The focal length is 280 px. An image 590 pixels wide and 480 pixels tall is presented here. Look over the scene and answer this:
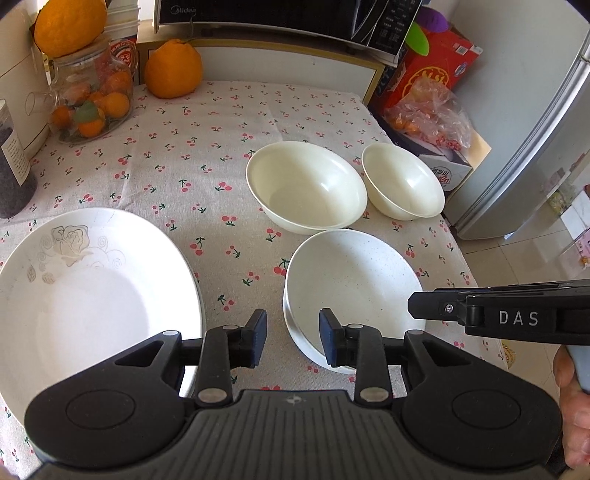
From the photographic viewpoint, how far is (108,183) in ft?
0.787

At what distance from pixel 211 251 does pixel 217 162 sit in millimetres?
121

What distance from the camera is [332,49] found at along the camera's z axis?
0.453 m

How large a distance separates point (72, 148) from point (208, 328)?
0.300 m

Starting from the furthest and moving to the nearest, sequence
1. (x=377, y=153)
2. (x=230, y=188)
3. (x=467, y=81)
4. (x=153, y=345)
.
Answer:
1. (x=467, y=81)
2. (x=377, y=153)
3. (x=230, y=188)
4. (x=153, y=345)

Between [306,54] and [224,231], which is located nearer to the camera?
[224,231]

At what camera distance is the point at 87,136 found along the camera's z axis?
25.8 centimetres

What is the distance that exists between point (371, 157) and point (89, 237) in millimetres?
311

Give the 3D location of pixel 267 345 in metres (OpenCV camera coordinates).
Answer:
(-0.019, 0.072, 0.200)

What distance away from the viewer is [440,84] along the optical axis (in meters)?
0.574

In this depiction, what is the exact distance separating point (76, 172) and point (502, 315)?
38.9cm

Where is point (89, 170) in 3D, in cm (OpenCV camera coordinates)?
(-23.5, -9.3, 24.3)

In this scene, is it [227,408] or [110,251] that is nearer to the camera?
[227,408]

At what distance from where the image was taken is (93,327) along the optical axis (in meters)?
0.153

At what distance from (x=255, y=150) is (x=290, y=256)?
15.7cm

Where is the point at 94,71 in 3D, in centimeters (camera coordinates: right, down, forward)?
(-24.8, -22.4, 21.7)

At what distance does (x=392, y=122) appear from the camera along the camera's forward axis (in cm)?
65.1

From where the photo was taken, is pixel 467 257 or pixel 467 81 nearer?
pixel 467 81

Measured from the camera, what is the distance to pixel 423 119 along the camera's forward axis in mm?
595

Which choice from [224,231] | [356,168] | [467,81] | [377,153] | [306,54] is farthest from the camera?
[467,81]

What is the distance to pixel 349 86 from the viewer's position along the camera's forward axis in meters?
0.522

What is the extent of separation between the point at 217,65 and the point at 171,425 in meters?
0.535

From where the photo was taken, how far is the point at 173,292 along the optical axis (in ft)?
0.543
